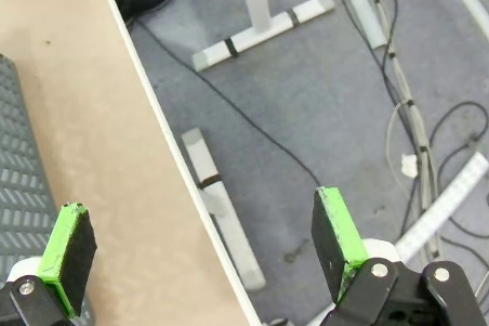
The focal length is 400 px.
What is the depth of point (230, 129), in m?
1.215
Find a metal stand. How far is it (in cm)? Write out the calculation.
Position in the image: (212, 188)
Edge pixels: (187, 132), (255, 289)
Size in the image = √((255 - 187)² + (289 - 132)²) = 171 px
Physical size ≈ 52.3 cm
Depth = focal length × physical size / size in the image = 400 × 52.3 / 171 = 122.3 cm
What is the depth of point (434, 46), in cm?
112.0
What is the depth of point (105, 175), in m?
0.310
